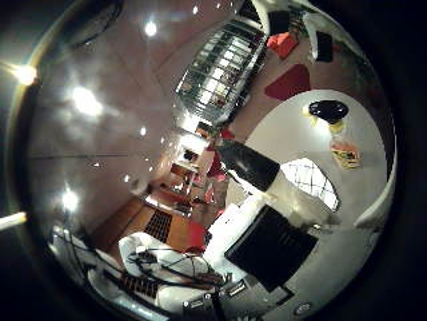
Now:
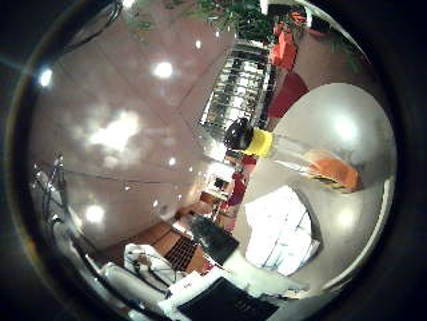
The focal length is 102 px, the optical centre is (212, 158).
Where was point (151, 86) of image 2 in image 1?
[132, 45]
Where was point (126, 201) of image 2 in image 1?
[96, 179]
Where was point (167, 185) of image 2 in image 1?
[137, 157]
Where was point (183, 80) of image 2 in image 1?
[167, 42]
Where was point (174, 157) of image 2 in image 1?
[145, 126]
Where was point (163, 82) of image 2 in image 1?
[146, 40]
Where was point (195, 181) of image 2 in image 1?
[166, 152]
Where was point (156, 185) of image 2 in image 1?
[126, 158]
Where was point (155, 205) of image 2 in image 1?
[126, 180]
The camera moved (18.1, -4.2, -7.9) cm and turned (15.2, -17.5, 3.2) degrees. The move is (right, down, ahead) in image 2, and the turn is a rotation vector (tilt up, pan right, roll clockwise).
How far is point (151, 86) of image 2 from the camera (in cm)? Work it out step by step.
In image 1: (132, 45)
Lens distortion: too large to triangulate
Estimated depth ≈ 181.2 cm
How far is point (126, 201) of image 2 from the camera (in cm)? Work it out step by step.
In image 1: (96, 179)
Lens distortion: too large to triangulate
Estimated depth ≈ 203.8 cm
